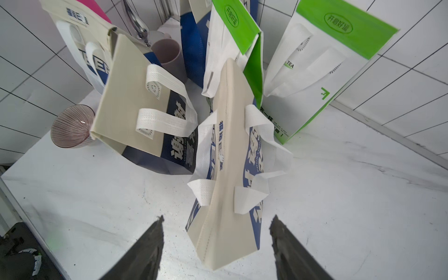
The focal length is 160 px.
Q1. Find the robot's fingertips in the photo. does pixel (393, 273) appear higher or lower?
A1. lower

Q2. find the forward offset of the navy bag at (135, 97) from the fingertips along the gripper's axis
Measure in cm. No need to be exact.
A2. 13

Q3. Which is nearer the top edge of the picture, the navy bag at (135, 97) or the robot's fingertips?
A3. the navy bag at (135, 97)

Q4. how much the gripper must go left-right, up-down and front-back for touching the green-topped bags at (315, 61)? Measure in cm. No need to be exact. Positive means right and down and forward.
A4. (+14, -8, +19)

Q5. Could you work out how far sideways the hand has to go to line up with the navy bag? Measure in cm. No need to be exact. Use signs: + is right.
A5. -10

